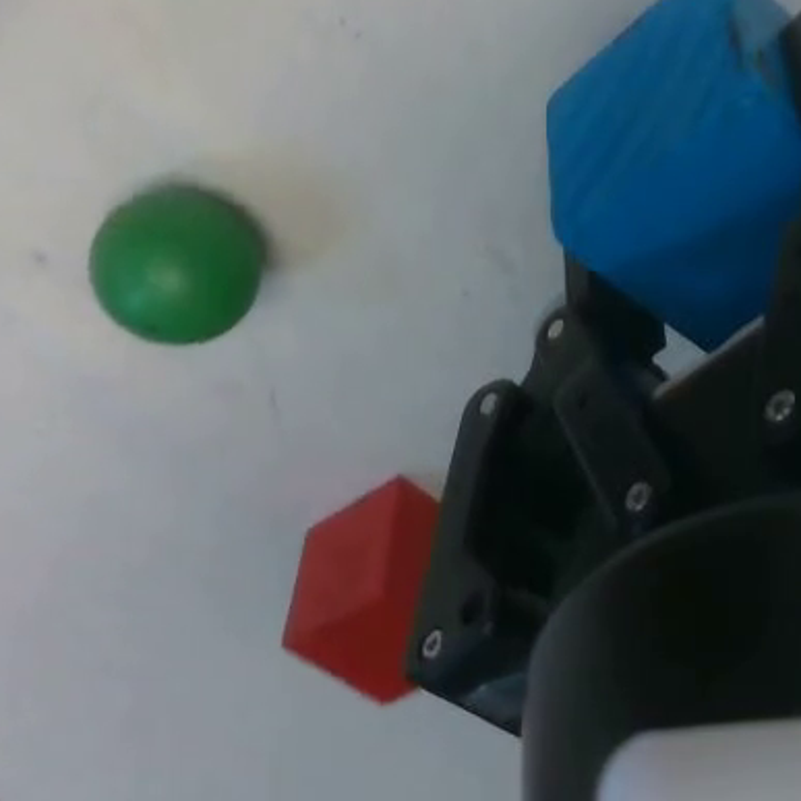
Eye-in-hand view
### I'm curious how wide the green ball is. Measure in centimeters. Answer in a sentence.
In reality, the green ball is 4.5 centimeters wide.

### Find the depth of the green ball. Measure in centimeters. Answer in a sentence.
From the viewpoint of this photo, the green ball is 32.7 centimeters away.

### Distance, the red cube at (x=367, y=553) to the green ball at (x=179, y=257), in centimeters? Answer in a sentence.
The red cube at (x=367, y=553) and the green ball at (x=179, y=257) sit about 13.7 centimeters from each other.

